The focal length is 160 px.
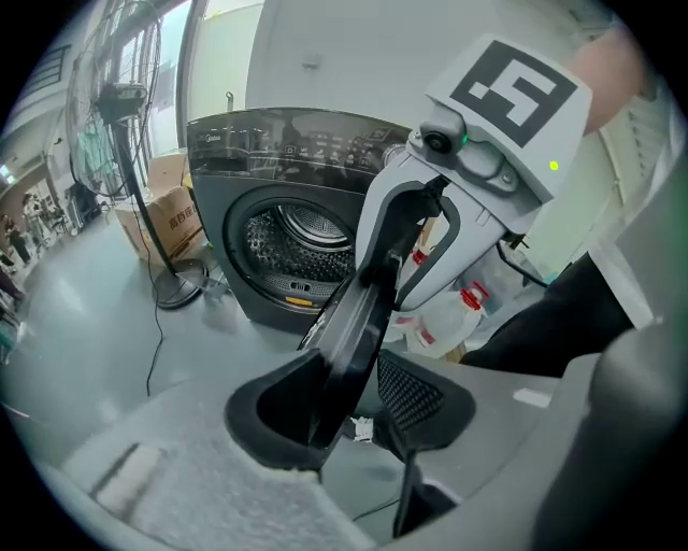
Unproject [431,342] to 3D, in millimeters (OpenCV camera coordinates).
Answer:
(431, 353, 722)

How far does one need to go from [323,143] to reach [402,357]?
1.056 ft

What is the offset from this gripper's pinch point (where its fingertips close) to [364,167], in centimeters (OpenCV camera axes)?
(2.7, -24.3, 15.3)

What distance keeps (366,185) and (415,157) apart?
0.198 m

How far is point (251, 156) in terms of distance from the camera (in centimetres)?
25.5

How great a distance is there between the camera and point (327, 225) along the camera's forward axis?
1.938 ft

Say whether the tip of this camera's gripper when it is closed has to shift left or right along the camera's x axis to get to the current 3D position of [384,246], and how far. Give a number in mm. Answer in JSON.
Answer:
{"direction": "right", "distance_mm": 27}

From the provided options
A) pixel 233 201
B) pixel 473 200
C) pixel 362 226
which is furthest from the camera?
pixel 233 201

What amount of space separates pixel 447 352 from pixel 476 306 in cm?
31.7

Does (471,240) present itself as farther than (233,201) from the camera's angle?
No

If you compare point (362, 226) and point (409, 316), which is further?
point (409, 316)

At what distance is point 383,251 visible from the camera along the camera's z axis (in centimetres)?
14.4

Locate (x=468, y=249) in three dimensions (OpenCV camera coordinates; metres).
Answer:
(0.080, -0.015, 0.092)

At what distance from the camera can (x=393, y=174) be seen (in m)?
0.118

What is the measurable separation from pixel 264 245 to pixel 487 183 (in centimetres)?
59.0

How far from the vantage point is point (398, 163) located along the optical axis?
0.115 metres

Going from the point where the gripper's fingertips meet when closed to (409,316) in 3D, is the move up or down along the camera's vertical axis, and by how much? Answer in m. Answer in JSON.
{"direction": "down", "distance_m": 0.138}

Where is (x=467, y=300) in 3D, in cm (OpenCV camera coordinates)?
(51.7, 12.1, 59.3)

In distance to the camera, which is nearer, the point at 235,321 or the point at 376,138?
the point at 376,138

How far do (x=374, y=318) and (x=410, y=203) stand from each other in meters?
0.101

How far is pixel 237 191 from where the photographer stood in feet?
1.007

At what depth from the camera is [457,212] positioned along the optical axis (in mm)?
93

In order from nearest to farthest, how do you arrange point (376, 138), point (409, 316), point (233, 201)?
point (376, 138) → point (233, 201) → point (409, 316)

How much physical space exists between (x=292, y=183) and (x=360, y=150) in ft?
0.473

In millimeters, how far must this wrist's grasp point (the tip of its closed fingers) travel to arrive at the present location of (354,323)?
17

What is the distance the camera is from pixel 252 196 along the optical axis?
1.052 feet

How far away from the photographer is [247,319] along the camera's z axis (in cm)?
76.2
